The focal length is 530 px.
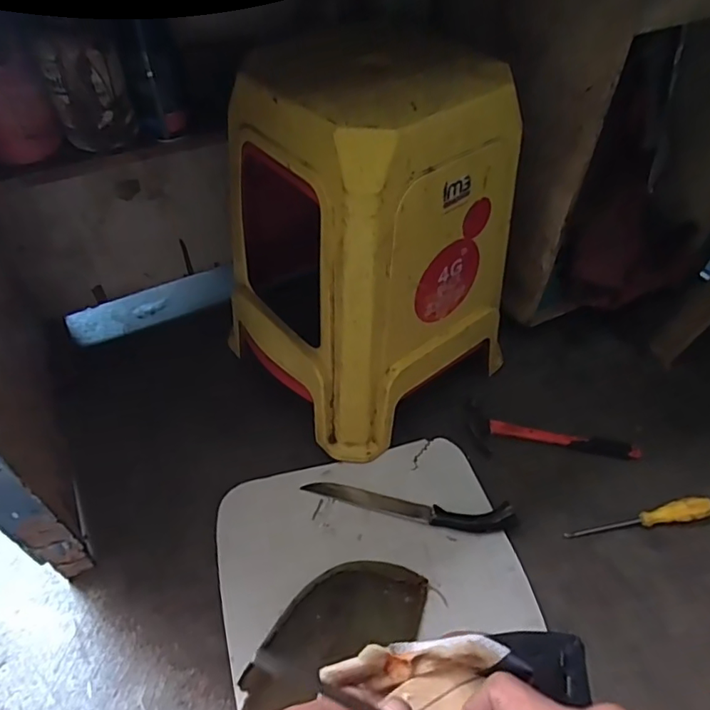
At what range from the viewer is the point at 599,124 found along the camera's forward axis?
0.648 meters

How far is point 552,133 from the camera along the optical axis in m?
0.696

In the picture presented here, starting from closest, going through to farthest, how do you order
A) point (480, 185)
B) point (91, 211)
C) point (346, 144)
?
point (346, 144), point (480, 185), point (91, 211)

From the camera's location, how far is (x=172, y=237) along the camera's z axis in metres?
0.944

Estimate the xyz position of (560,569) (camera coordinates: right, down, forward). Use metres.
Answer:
(0.275, 0.286, 0.712)

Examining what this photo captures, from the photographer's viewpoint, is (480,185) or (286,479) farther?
(286,479)

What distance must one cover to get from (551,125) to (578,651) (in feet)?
2.025

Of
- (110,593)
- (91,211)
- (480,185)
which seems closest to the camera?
(480,185)

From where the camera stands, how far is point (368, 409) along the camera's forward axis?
2.466 feet

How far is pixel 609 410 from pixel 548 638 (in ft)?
2.117

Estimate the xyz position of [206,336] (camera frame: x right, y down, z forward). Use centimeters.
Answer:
(-27.2, -3.3, 97.7)

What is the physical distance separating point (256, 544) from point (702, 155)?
2.997 feet

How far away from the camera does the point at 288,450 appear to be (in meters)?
0.897

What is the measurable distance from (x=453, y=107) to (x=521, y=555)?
56.5cm

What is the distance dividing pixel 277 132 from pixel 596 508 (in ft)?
2.212

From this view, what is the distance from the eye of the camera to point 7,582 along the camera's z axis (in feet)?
2.240

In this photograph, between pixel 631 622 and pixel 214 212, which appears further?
pixel 214 212

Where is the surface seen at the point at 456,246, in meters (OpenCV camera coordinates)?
(0.125, -0.134, 0.656)

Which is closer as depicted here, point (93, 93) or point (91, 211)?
point (93, 93)

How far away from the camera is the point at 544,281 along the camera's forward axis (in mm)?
840

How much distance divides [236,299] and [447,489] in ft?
1.384

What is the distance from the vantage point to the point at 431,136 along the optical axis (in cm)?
53.2

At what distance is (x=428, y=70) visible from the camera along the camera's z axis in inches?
23.44
